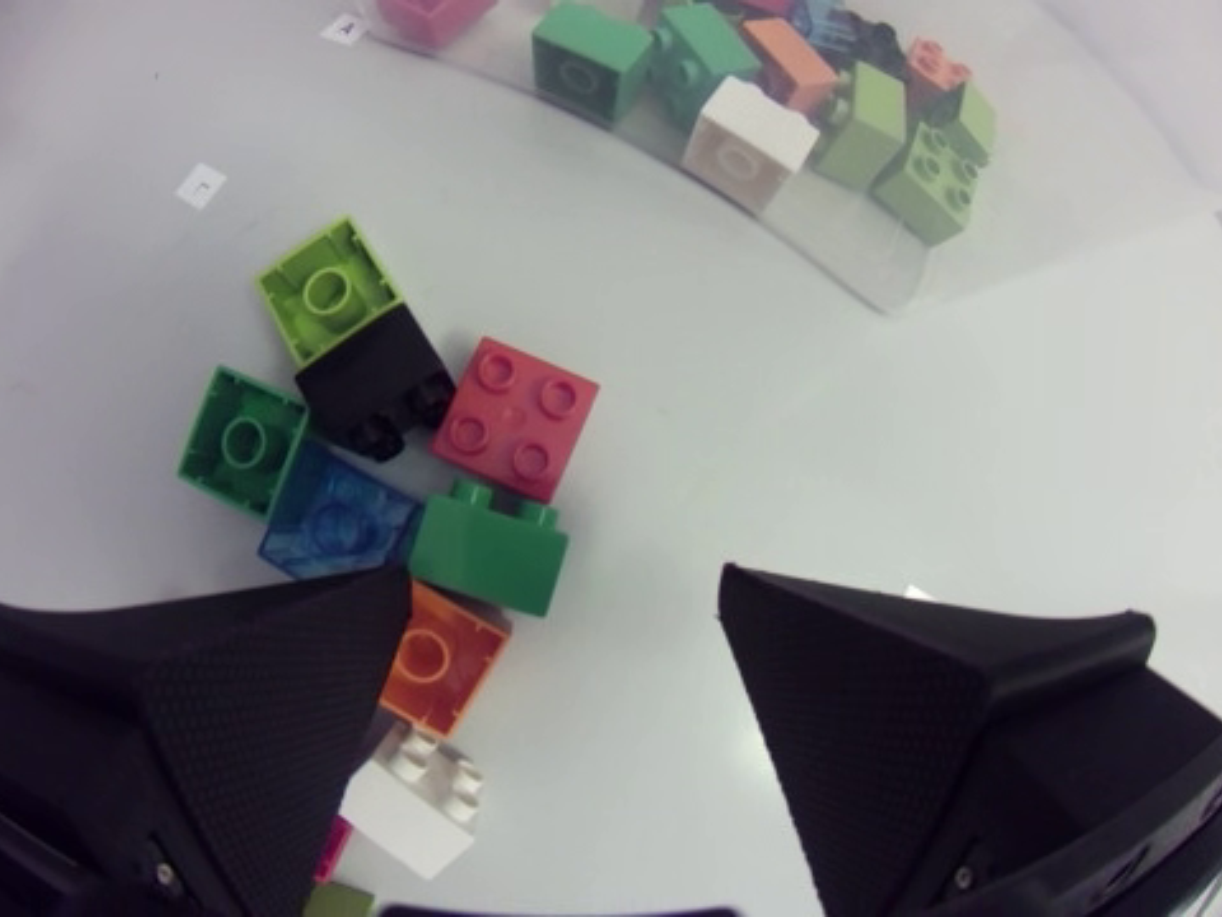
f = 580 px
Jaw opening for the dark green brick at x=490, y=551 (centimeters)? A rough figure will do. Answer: 2 cm
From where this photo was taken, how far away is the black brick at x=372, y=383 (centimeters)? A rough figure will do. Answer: 12 cm
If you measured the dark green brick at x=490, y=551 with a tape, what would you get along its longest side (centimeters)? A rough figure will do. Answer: 3 cm
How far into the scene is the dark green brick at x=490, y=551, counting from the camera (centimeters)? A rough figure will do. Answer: 12 cm
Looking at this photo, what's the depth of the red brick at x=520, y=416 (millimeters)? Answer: 136 mm
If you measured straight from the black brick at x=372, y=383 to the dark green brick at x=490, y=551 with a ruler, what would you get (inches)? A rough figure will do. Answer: 2 in
